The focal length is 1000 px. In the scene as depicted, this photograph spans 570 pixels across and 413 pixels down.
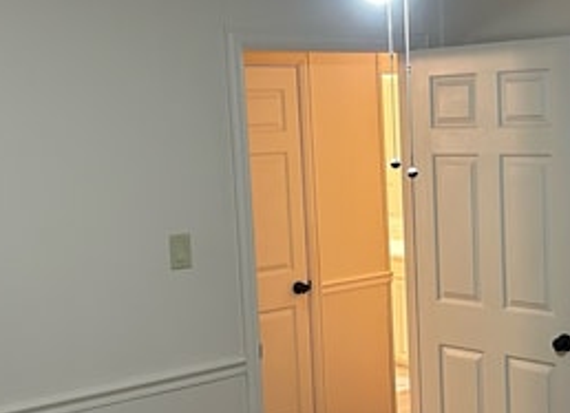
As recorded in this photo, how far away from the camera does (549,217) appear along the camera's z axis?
3.47 meters

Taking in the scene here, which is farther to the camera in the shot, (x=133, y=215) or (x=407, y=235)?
(x=407, y=235)

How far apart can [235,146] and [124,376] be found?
0.87m

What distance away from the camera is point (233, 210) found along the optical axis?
11.8 feet

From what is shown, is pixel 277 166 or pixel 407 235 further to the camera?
pixel 277 166

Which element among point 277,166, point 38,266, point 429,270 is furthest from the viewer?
point 277,166

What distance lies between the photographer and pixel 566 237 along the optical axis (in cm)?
342

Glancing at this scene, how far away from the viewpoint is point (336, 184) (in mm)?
5068

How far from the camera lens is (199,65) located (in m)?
3.51

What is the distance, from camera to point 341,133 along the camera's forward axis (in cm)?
502

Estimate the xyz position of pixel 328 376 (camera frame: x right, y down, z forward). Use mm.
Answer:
(221, 862, 5087)

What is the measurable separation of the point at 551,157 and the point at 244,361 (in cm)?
131

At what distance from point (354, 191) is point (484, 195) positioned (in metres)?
1.52

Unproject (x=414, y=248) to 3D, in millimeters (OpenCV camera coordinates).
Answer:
(518, 168, 3988)

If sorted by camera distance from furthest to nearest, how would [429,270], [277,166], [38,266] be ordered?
[277,166]
[429,270]
[38,266]

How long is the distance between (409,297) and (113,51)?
60.2 inches

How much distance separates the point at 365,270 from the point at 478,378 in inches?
57.7

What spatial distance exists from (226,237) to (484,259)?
0.96 meters

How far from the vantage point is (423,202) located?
3917mm

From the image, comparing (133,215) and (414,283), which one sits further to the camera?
(414,283)

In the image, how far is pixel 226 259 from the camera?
11.8 ft

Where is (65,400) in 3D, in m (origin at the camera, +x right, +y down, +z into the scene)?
(-0.69, 0.62, 3.30)

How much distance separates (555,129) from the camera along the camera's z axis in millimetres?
3403
